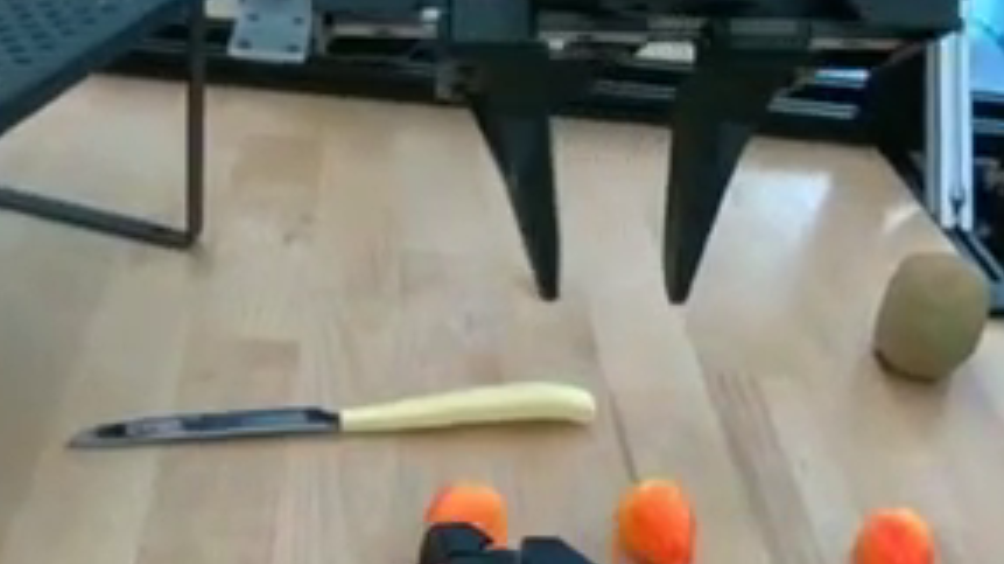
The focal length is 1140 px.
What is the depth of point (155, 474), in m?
0.438
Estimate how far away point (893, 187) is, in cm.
72.8
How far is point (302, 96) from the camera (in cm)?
74.5
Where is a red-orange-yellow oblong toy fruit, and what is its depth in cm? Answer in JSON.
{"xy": [655, 527], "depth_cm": 41.5}
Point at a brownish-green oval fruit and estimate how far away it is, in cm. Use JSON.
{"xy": [935, 303], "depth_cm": 53.1}
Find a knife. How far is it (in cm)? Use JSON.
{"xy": [529, 401], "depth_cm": 48.2}
